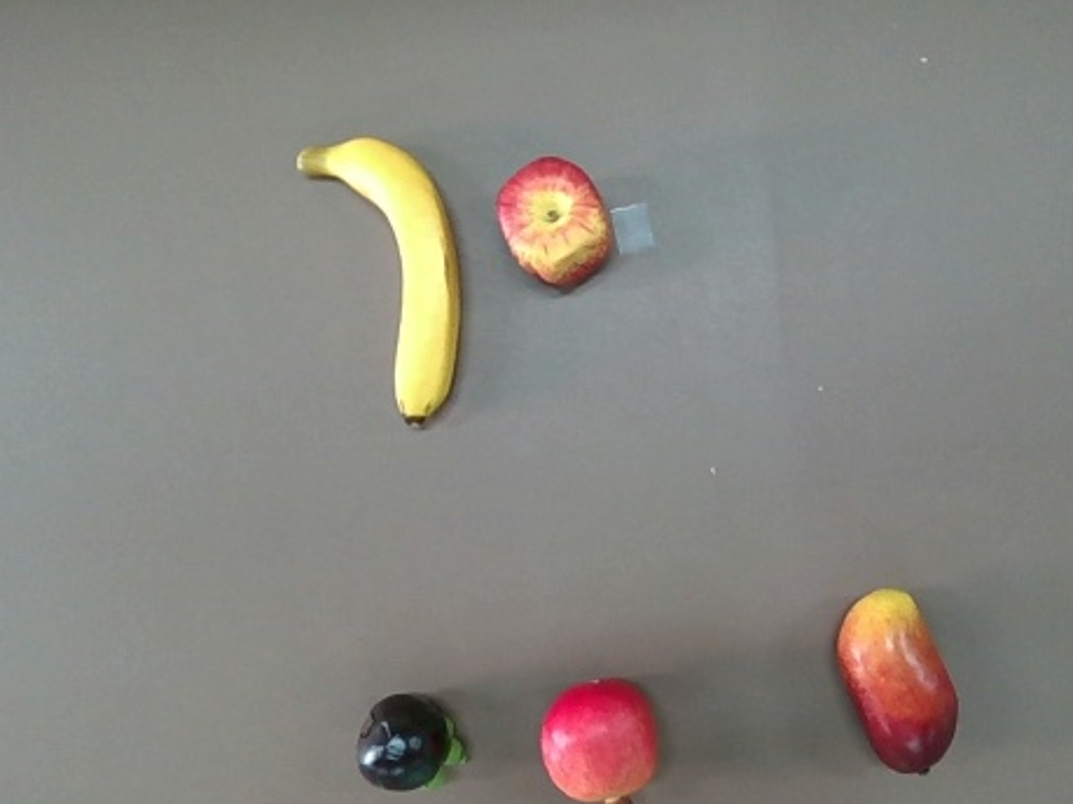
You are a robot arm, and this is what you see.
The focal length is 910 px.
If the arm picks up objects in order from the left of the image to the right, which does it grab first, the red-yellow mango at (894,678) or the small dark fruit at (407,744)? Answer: The small dark fruit.
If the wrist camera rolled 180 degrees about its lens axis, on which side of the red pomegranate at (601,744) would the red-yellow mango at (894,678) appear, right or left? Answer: Left.
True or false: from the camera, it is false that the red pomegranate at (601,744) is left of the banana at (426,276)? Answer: True.
